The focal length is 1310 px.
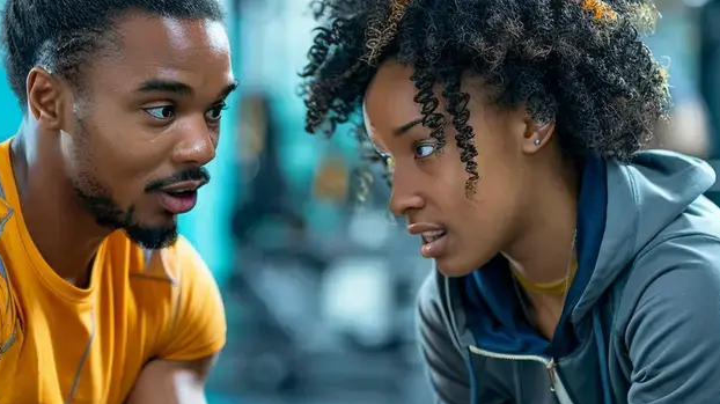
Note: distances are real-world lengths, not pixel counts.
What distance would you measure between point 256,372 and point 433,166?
4.42 m

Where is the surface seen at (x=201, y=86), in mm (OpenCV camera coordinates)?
(-177, -130, 1460)

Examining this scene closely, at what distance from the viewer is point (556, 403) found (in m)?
1.64

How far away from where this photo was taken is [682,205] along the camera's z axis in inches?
61.7

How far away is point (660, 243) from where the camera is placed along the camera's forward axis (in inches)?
60.0

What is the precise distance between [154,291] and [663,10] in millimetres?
10049

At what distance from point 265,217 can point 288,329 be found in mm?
672

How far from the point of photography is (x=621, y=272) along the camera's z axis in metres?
1.55

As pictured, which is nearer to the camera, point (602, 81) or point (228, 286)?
point (602, 81)

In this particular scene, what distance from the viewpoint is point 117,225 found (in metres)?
1.48

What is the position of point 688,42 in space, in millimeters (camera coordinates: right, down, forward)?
(2539, -1240, 10431)

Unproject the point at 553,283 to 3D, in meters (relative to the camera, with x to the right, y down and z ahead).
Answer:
(0.24, 0.10, 1.64)

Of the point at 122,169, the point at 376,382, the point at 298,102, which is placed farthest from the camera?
the point at 298,102

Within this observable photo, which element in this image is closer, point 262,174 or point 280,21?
point 262,174

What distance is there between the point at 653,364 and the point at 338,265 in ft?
19.9

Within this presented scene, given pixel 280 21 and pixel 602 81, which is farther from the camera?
pixel 280 21

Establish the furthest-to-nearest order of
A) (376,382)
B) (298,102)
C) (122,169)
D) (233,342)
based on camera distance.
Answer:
(298,102) → (233,342) → (376,382) → (122,169)

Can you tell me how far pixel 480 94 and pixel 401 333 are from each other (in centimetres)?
507

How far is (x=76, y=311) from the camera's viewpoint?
4.85ft

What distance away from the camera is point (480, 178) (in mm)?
1535

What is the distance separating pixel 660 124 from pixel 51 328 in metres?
0.81

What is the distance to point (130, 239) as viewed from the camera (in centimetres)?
153

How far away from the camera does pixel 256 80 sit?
673 cm
